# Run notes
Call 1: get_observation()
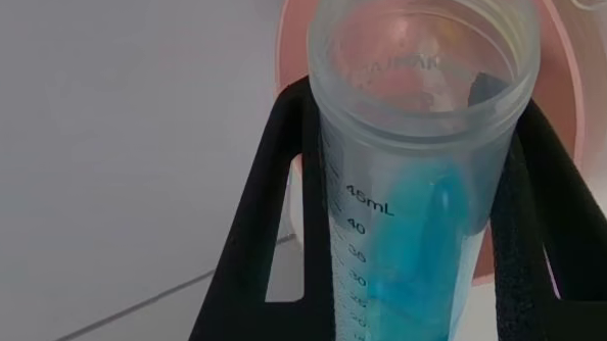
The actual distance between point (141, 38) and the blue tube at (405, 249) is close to 23.9 centimeters.
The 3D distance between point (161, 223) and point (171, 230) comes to 1.0 centimeters.
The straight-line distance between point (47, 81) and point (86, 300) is 12.9 centimeters.
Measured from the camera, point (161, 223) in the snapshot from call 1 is 38.1 centimeters away.
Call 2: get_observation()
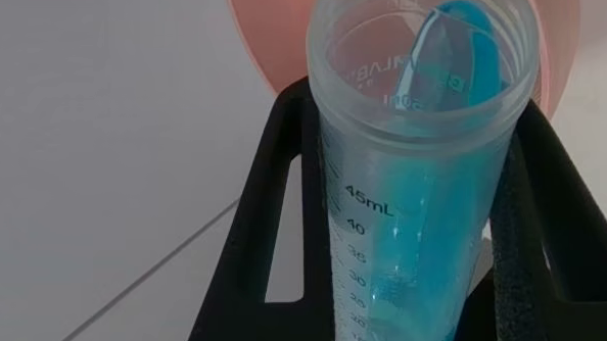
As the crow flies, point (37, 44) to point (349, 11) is 22.3 centimeters.
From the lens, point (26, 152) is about 31.1 centimeters away.
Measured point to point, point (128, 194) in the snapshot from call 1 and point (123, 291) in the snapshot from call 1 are 6.2 centimeters apart.
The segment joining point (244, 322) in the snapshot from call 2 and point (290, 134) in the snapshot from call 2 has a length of 4.5 centimeters.
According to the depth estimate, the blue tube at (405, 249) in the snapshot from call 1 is 11.6 centimeters from the camera.
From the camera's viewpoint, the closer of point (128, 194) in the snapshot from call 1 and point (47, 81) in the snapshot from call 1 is point (47, 81) in the snapshot from call 1.
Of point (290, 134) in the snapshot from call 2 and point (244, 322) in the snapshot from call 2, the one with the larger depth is point (290, 134) in the snapshot from call 2.
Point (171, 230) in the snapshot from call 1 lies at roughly 38.8 centimeters from the camera.
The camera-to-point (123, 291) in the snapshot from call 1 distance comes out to 38.3 centimeters.
